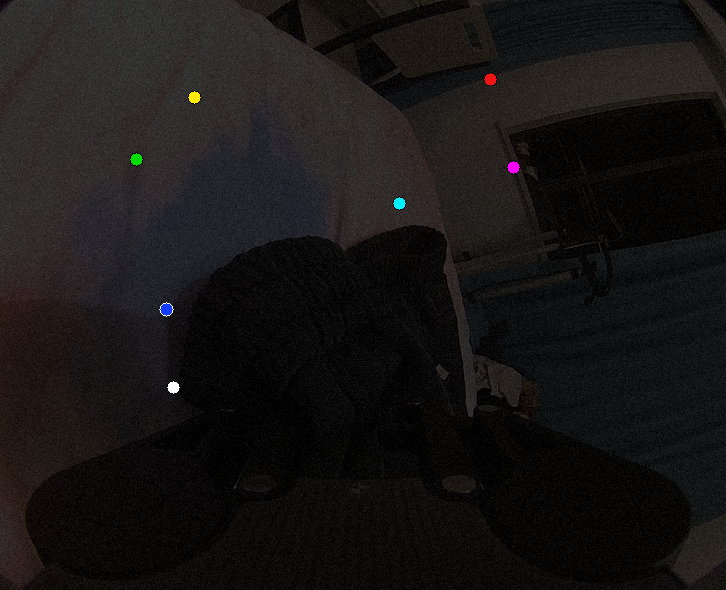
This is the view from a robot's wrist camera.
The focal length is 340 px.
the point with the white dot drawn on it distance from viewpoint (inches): 5.7
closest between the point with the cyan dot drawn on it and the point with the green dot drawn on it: point with the green dot drawn on it
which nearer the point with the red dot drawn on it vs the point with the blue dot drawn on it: point with the blue dot drawn on it
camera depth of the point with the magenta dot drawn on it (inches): 54.5
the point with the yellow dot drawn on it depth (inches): 6.8
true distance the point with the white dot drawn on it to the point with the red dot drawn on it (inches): 71.8
